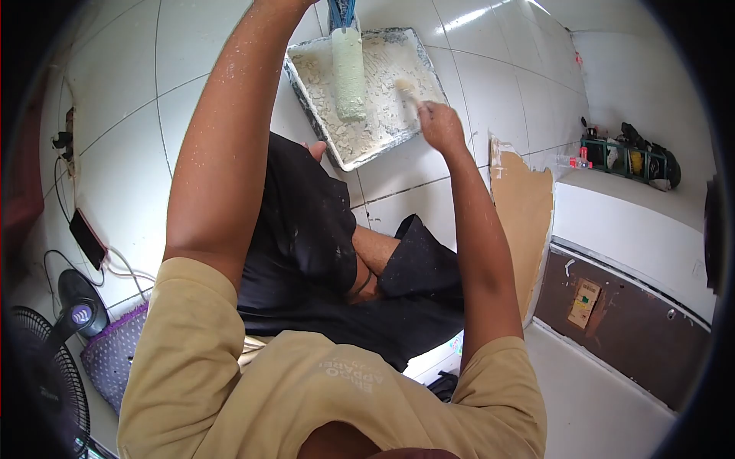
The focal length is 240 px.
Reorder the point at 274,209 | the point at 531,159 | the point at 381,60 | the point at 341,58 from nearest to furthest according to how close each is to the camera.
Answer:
the point at 274,209, the point at 341,58, the point at 381,60, the point at 531,159

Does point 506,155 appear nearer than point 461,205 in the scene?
No

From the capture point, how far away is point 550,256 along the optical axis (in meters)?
1.10

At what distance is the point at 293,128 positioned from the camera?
43.6cm

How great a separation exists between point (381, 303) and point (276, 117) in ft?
1.51

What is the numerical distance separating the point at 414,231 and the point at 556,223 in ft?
3.68

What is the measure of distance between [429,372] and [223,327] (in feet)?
3.47

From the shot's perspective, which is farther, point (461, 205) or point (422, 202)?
point (422, 202)

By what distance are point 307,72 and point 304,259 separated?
391 mm

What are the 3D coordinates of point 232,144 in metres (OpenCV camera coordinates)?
(-0.103, -0.072, 0.155)

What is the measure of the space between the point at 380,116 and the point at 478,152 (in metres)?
0.37

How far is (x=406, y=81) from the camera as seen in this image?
478 mm

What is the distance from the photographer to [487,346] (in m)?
0.25

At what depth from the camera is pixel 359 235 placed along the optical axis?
0.50m

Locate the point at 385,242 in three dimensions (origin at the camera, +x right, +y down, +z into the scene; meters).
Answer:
(0.047, 0.017, 0.505)

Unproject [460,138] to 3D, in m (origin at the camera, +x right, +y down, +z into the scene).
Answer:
(0.183, -0.183, 0.394)

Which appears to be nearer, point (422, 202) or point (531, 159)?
point (422, 202)

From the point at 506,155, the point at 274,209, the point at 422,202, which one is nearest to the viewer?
the point at 274,209

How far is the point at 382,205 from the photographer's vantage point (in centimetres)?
57.4

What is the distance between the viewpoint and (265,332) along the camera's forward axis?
0.33 m

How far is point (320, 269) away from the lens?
1.238ft

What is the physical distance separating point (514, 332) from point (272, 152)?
1.405 ft

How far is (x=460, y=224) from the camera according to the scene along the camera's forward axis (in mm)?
394
